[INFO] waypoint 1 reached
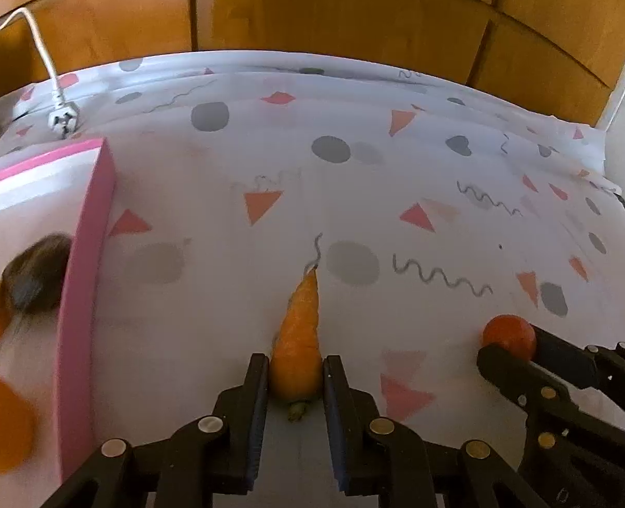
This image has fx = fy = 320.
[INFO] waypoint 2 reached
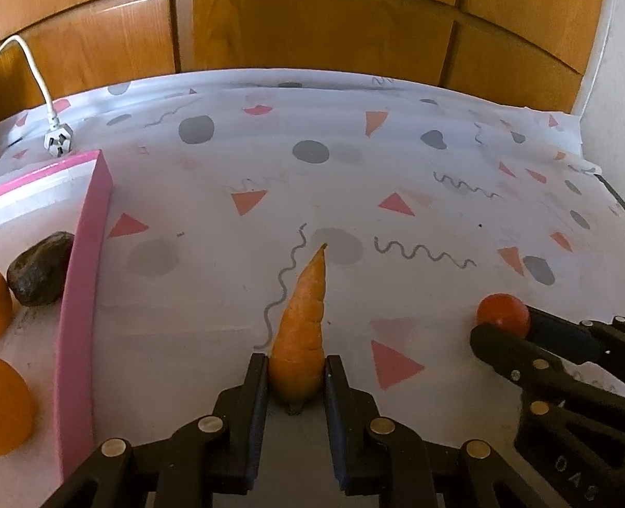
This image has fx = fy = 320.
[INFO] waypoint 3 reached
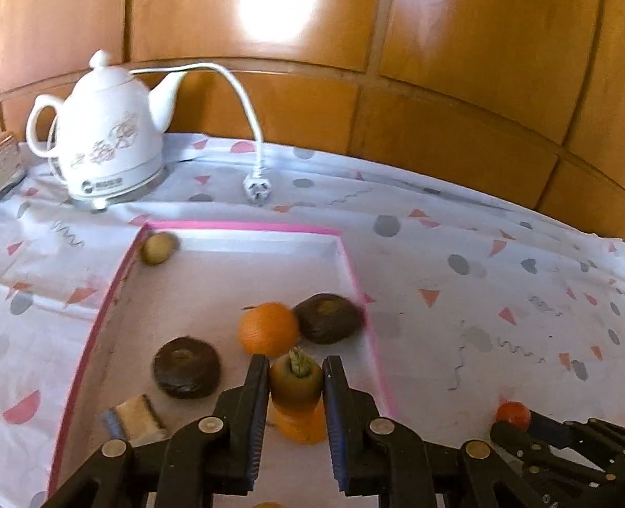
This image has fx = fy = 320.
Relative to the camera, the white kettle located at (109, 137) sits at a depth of 11.6 inches.
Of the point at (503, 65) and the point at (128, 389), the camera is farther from the point at (503, 65).
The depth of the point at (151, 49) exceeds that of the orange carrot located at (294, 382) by 10.8 inches.
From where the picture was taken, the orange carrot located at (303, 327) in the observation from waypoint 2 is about 4.4 inches away.
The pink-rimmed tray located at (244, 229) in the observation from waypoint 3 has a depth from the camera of 11.3 inches.
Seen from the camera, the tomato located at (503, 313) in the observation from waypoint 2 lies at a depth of 5.4 inches.
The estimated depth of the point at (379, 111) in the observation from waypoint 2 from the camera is 11.1 inches.
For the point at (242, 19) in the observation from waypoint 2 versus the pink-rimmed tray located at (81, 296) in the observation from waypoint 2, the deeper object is the point at (242, 19) in the observation from waypoint 2.
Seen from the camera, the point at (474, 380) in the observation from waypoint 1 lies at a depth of 5.4 inches.
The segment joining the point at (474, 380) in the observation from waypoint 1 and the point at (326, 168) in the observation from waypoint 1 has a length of 6.7 inches.
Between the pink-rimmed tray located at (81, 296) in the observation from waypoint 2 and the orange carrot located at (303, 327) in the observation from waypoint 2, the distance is 3.8 inches.
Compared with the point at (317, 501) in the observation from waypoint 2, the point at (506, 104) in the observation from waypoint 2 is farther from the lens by 14.7 inches.
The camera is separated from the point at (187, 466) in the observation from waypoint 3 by 2.1 inches.
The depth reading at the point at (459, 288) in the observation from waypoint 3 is 12.7 inches.
